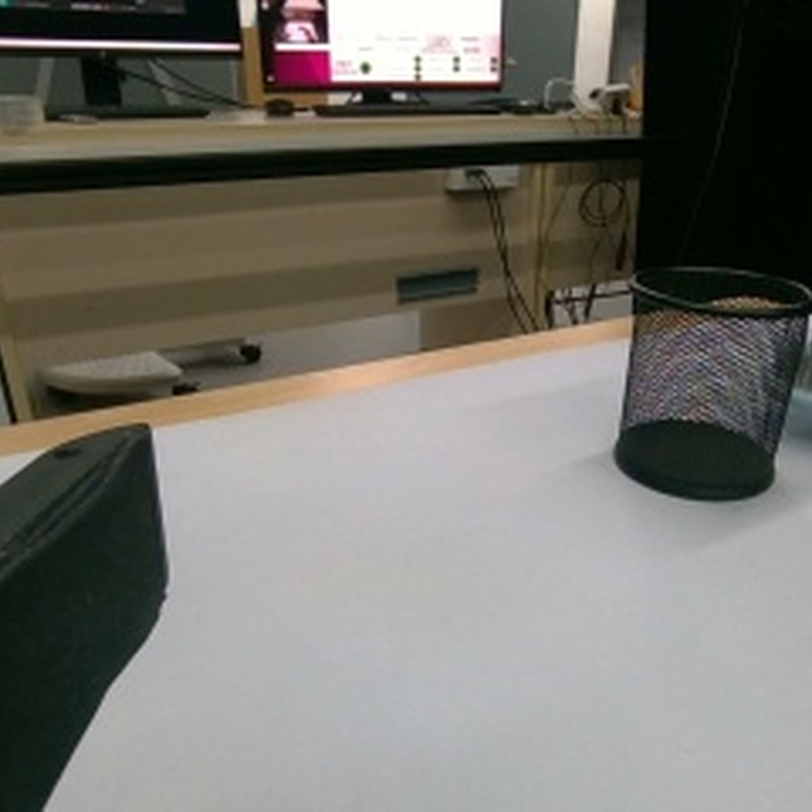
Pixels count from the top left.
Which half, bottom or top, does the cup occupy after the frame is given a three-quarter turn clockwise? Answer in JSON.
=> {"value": "top"}
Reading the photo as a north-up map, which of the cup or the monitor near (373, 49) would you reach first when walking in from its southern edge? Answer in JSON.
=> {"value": "the cup"}
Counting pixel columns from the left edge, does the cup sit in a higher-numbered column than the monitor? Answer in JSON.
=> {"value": "yes"}
